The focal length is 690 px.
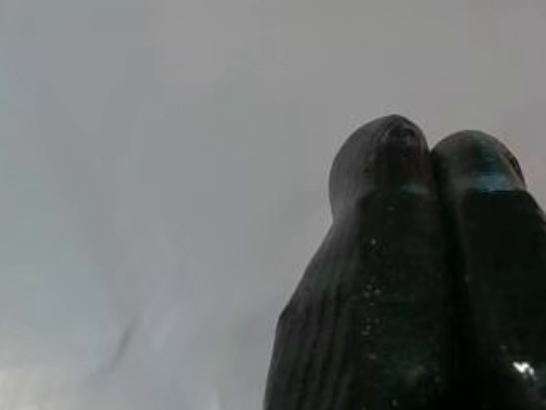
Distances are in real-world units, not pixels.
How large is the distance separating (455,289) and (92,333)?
79mm

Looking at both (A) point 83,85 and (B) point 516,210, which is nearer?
(B) point 516,210

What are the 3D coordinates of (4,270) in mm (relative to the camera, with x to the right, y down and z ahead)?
(-48, 11, 131)

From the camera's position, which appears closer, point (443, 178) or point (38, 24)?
point (443, 178)

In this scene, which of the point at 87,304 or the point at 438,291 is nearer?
the point at 438,291

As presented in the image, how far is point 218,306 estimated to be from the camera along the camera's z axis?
0.440 feet

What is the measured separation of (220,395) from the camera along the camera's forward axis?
0.123m

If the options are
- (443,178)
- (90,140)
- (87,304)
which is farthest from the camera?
(90,140)

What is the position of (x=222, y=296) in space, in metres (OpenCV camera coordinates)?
(-0.009, 0.017, 0.136)

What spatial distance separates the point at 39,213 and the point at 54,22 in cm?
6.2

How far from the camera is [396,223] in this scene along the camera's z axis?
67mm

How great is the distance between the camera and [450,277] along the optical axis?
0.216 ft

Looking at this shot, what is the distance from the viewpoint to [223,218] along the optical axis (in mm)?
147

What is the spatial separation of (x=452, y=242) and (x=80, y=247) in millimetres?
87

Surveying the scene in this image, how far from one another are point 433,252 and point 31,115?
0.116 meters

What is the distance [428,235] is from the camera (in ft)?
0.221

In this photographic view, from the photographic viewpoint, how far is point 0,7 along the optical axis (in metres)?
0.178

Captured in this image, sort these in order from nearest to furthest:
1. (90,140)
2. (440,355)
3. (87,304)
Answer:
(440,355) < (87,304) < (90,140)

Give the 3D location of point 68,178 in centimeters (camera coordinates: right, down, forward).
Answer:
(-4.2, -0.6, 14.7)

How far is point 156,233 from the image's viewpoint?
0.467 feet

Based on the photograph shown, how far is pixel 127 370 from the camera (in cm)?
12.4
